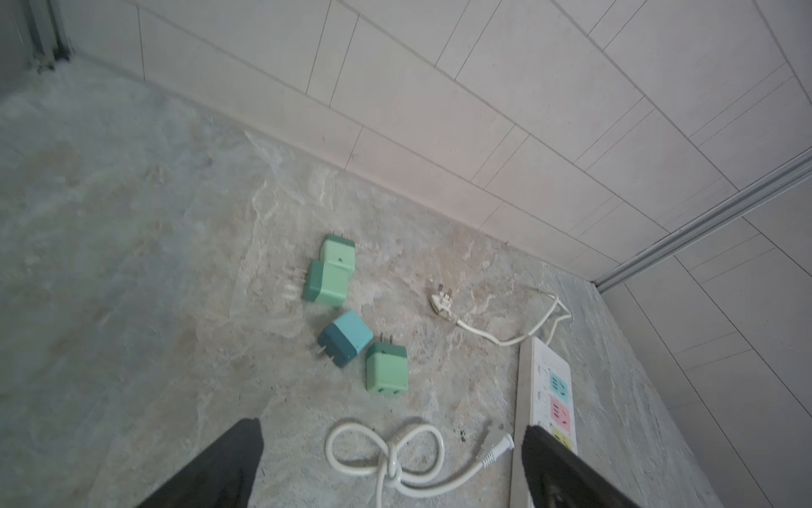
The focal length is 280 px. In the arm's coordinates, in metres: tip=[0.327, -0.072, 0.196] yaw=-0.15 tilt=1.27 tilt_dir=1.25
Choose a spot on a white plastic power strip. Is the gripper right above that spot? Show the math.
White plastic power strip: at (545, 408)
Going straight down, the gripper lands at: (276, 497)
Gap right in the picture ≈ 0.302 m
Gap up in the picture ≈ 0.098 m
Picture right, in the arm's axes = (cos(yaw), sin(yaw)) = (cos(-0.15), sin(-0.15)) = (0.989, -0.149)
Picture up, in the arm's axes = (-sin(yaw), cos(yaw)) = (0.149, 0.989)
Move = gap right * picture right + gap up * picture up = 0.302 * (0.989, -0.149) + 0.098 * (0.149, 0.989) = (0.313, 0.052) m
Target = tip + move = (0.327, -0.072) + (0.313, 0.052) = (0.640, -0.020) m
Length of the move = sqrt(0.313^2 + 0.052^2) = 0.317 m
Lined up (within 0.02 m)? 0.317 >= 0.02, so no
